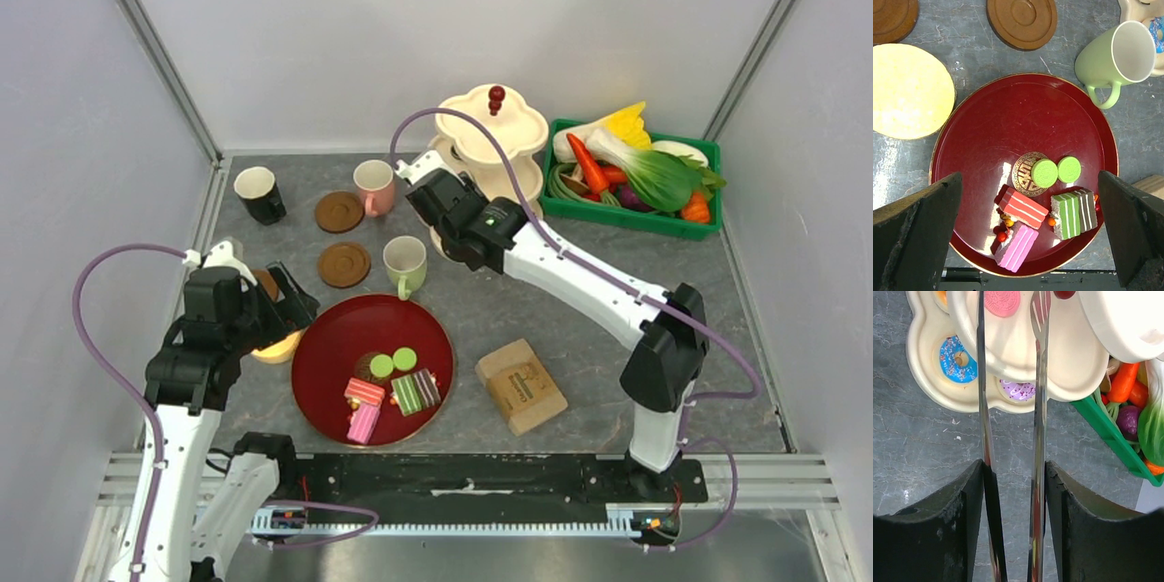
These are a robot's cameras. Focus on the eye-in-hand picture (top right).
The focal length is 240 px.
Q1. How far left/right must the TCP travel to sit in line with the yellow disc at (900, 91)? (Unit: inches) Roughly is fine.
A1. My estimate is 6 in left.

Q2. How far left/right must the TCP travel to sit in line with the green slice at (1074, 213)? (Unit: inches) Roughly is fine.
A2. My estimate is 3 in right.

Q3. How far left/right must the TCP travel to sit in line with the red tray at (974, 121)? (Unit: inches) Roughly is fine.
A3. My estimate is 3 in left.

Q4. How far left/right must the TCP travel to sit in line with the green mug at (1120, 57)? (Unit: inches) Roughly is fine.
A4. My estimate is 6 in right.

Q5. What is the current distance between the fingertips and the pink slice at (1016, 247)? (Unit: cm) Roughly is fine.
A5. Around 23 cm to the pink slice at (1016, 247).

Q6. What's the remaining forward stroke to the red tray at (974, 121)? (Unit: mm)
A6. Around 159 mm to go.

